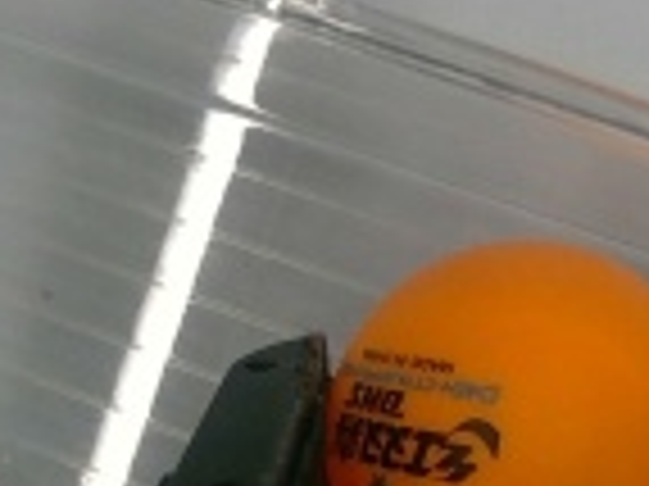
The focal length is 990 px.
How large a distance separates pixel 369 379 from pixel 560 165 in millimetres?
80

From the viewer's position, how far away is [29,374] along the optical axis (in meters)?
0.167

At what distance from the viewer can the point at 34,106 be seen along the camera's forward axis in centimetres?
16.8

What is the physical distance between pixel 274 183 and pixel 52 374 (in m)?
0.049

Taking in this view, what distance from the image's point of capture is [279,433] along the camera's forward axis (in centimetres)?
7.9

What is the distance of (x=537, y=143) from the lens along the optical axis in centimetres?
15.0

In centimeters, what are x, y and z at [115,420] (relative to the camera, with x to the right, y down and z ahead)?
(-3.4, 2.9, 16.3)

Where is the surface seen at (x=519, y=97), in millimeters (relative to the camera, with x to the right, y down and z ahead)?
(30, -22, 151)

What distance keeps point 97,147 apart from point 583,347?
10.9cm

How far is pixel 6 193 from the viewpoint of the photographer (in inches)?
6.64

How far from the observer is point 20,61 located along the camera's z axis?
0.169m

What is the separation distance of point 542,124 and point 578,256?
0.226ft

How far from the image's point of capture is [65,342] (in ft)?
0.543

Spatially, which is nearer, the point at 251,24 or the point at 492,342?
the point at 492,342

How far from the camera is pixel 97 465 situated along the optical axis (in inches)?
6.44

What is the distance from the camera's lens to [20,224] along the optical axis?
0.551ft

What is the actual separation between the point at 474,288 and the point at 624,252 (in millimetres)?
73

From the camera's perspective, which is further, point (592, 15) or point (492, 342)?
point (592, 15)

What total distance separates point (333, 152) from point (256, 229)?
17 millimetres

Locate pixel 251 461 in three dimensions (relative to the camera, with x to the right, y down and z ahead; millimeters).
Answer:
(-5, 17, 75)
